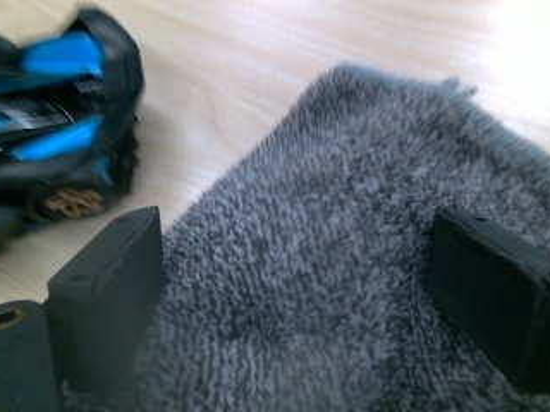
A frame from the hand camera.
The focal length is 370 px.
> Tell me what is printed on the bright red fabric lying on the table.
The fabric is grey rather than red, and no print is visible on it.
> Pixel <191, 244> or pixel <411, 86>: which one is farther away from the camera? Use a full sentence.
For pixel <191, 244> versus pixel <411, 86>, the deeper object is pixel <411, 86>.
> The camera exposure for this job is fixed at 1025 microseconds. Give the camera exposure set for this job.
1025 microseconds
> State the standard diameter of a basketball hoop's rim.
18 inches (about 46 cm)
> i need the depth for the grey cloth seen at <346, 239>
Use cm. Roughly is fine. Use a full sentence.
Seen from the camera, the grey cloth seen at <346, 239> lies at a depth of 10 cm.
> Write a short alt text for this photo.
A fuzzy grey cloth lies on a pale wood-look surface between dark gripper fingers, with a black and blue object nearby.
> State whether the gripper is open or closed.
It is open.
